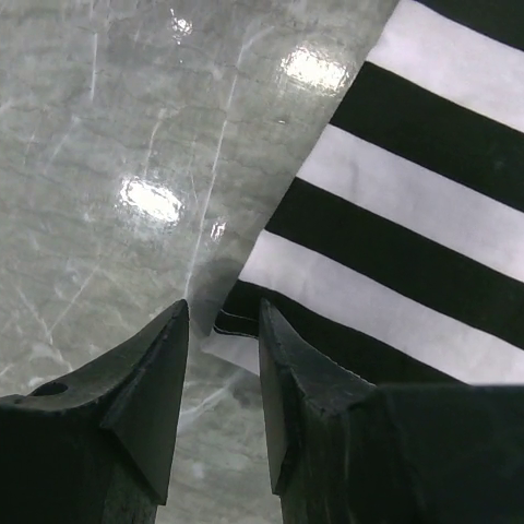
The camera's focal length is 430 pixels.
Q: Sideways distance, fingertips to the cloth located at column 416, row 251?
A: 0.062 metres right
Q: how much further does the gripper need to advance to be level with the cloth
A: 0.008 metres
